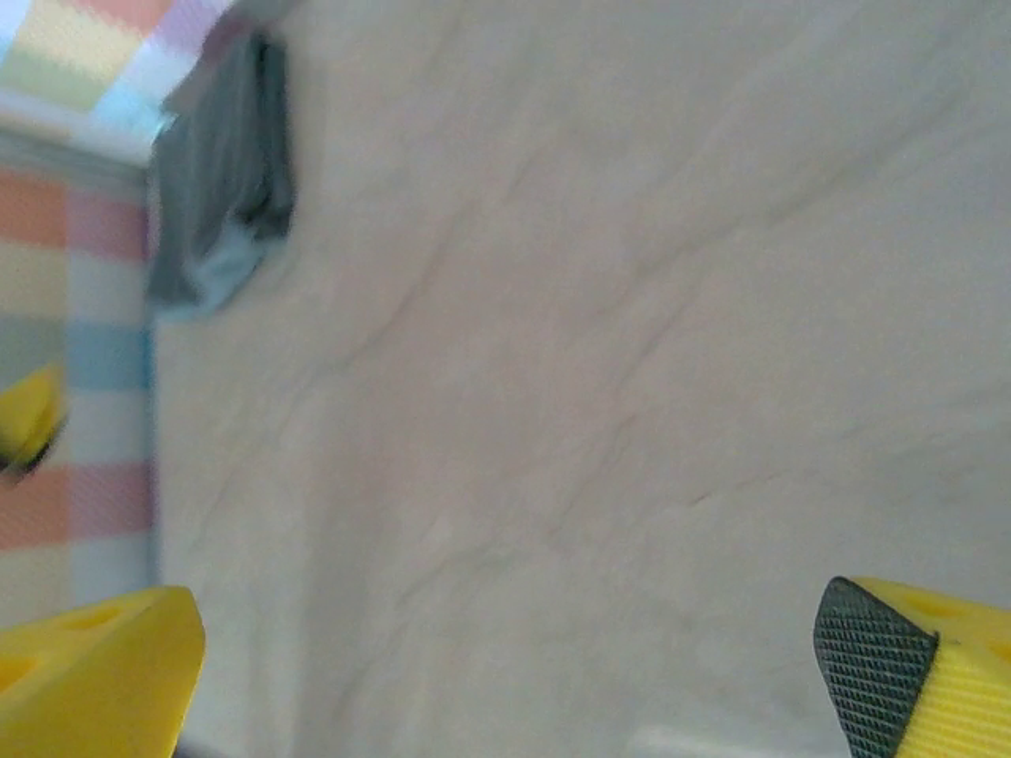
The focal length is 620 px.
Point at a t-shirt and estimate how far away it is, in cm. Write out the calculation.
Location: (221, 174)
Edges: (220, 303), (226, 47)
Size in pixels = sqrt((226 - 220)^2 + (303 - 47)^2) = 256 px
Real size ≈ 23.7 cm
Depth = focal length * real size / size in pixels = 620 * 23.7 / 256 = 57.4 cm
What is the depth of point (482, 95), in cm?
41.6
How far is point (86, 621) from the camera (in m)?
0.079
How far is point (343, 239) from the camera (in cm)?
50.8
